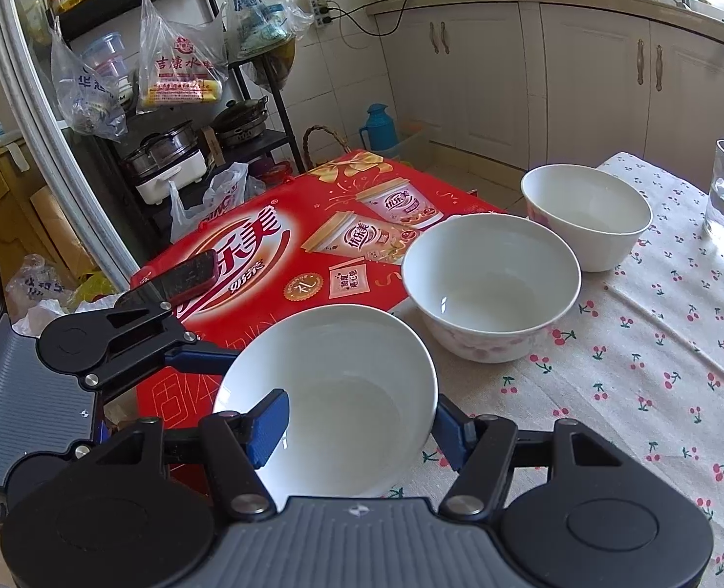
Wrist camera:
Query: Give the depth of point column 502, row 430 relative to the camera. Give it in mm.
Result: That's 86 millimetres.
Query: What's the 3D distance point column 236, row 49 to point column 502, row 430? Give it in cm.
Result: Around 116.7 centimetres.
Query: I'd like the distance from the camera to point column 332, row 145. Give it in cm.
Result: Looks like 151.1 centimetres.
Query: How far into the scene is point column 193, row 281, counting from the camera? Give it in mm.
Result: About 390 millimetres from the camera.
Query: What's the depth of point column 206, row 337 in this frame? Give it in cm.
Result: 33.0 centimetres.
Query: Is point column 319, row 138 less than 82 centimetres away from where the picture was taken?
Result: No.
